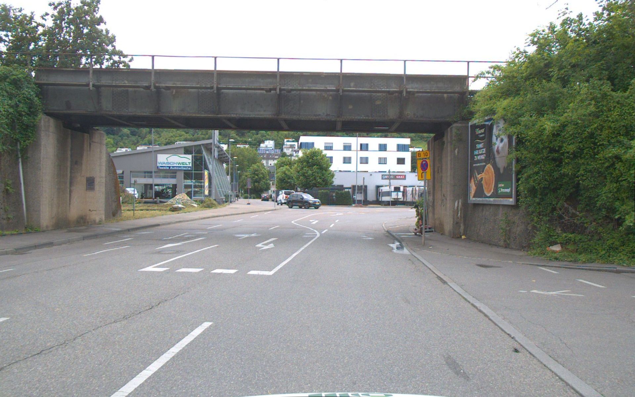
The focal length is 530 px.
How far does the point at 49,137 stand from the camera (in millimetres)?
21320

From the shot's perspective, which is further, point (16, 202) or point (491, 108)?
point (16, 202)

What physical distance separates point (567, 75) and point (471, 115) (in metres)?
4.52

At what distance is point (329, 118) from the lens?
21249 mm

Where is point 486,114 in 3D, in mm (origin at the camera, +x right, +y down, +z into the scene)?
(5372, -2525, 17551)

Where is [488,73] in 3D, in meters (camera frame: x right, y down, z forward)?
(5.76, -4.02, 18.50)

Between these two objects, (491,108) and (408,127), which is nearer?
(491,108)

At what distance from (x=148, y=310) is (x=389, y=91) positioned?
1506cm

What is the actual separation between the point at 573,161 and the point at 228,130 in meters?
16.2

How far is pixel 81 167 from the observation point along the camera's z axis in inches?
948

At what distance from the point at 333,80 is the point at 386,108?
2.35m

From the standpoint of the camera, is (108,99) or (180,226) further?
(180,226)

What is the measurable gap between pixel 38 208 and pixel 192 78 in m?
7.71

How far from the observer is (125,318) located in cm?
684

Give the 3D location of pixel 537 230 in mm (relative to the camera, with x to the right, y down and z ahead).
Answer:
(6153, 952, 15258)

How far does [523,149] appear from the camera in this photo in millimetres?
15023

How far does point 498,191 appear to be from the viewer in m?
17.3

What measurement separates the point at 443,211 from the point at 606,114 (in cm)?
965

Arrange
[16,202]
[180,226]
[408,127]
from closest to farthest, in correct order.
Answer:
[16,202]
[408,127]
[180,226]

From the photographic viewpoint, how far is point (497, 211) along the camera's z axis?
17363 millimetres

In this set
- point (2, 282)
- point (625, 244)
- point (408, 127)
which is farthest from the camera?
point (408, 127)

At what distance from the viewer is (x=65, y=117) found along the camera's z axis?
2362 centimetres

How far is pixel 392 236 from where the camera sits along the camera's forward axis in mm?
23188
